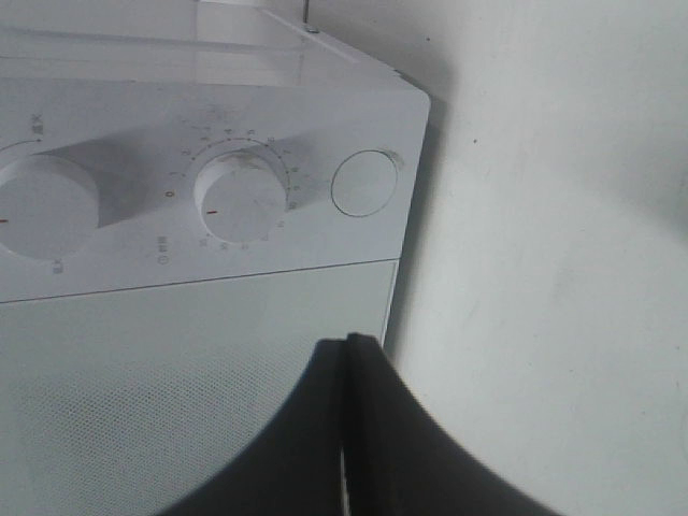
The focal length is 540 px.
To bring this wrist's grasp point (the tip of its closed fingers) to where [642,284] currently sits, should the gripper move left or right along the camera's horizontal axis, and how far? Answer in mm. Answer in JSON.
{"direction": "right", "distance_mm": 94}

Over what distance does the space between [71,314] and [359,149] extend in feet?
0.488

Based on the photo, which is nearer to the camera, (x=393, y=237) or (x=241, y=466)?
(x=241, y=466)

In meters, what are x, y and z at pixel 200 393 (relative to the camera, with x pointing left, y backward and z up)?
(0.076, -0.288, -0.084)

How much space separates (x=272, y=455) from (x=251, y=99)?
6.96 inches

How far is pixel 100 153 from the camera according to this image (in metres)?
0.212

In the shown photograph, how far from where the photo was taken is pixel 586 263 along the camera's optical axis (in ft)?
0.626

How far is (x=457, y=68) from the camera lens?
0.850 ft

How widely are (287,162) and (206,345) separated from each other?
0.343 ft

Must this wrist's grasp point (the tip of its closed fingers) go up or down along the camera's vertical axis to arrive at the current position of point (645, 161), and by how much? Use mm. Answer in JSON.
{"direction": "up", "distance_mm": 54}

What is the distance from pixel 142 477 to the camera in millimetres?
297

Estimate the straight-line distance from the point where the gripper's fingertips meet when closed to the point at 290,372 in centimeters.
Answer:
19.2

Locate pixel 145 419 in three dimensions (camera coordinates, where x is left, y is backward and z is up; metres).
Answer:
(0.103, -0.282, -0.095)

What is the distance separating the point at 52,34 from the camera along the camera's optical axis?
0.259 m

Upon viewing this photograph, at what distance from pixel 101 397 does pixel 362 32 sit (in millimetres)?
267

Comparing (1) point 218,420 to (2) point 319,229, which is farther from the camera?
(1) point 218,420

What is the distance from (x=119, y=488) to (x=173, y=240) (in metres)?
0.153

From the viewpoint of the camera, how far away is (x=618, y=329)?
179 millimetres

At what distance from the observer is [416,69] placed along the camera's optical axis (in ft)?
0.969

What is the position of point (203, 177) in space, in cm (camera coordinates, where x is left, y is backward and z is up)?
(5.8, -22.4, 2.5)

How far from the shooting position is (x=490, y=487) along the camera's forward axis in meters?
0.065

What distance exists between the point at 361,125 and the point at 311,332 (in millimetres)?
118

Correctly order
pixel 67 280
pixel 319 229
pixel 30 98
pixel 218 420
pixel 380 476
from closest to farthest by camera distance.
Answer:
pixel 380 476 < pixel 30 98 < pixel 67 280 < pixel 319 229 < pixel 218 420

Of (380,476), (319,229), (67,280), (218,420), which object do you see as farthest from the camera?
(218,420)

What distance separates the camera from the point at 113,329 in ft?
0.822

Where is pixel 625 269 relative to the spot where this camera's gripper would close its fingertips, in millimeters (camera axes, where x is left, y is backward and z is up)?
(-91, -56, 21)

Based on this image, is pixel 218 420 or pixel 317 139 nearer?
pixel 317 139
